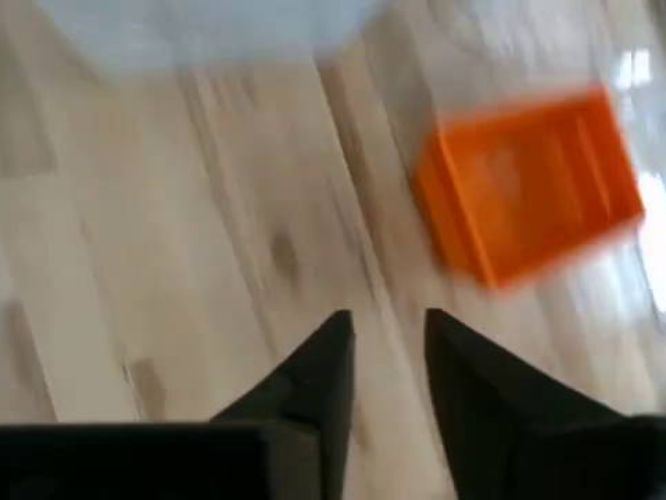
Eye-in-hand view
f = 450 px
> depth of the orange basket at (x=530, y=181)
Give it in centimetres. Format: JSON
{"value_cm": 36.4}
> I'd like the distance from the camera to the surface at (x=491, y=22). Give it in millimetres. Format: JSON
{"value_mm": 380}
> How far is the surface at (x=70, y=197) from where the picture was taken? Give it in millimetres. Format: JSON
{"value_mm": 272}
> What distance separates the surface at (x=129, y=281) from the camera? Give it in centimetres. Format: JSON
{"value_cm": 27.7}
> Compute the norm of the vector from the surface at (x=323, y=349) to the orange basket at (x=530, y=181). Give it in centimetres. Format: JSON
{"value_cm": 33.6}
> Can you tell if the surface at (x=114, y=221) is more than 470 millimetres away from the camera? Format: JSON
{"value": false}
